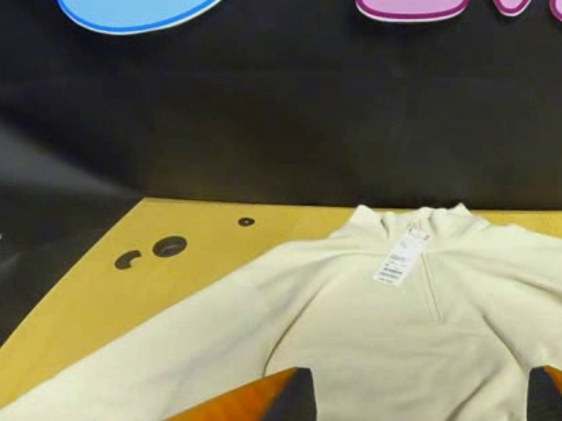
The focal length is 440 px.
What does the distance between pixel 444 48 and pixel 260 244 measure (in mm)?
395

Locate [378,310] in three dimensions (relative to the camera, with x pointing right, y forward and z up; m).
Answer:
(0.105, 0.471, -0.130)

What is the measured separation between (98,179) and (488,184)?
0.683 metres

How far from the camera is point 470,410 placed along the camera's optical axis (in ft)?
1.018

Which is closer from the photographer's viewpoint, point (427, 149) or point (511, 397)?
point (511, 397)

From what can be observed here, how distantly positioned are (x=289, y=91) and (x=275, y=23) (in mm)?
102

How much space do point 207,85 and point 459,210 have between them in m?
0.415

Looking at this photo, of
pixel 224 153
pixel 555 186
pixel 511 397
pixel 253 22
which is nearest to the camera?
pixel 511 397

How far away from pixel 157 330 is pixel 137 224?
294 mm

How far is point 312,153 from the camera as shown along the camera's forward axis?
600mm

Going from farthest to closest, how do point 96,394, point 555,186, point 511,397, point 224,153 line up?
point 224,153
point 555,186
point 96,394
point 511,397

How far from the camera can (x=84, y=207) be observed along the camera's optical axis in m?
0.808

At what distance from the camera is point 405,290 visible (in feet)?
1.630

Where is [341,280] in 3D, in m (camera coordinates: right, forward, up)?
(0.073, 0.531, -0.100)

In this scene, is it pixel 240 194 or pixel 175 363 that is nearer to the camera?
pixel 175 363

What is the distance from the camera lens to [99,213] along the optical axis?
0.820 meters

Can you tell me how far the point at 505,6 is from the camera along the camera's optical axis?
0.358m

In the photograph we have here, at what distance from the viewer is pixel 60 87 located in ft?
2.002

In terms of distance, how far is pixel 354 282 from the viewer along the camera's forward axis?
20.65 inches

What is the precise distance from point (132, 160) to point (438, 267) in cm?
52.5

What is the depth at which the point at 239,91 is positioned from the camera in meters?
0.543

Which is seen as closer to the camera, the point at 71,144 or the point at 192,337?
the point at 192,337

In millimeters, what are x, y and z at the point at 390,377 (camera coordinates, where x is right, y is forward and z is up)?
(92, 371, -179)
